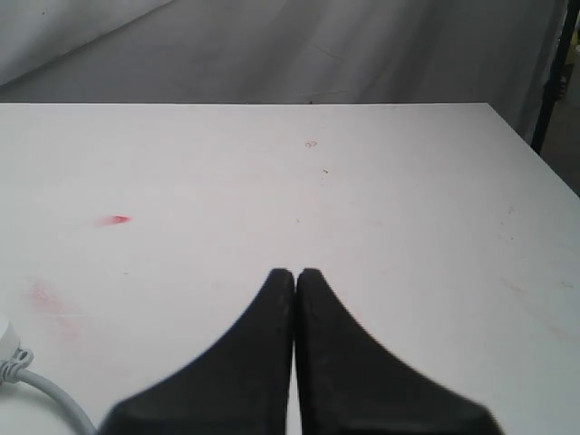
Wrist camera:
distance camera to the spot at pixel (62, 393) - 0.278 m.
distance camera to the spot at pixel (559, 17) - 0.897 m.
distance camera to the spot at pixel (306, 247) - 0.405 m.
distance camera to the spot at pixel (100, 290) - 0.358 m.
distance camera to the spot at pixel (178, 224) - 0.430 m.
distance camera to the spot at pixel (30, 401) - 0.279 m.
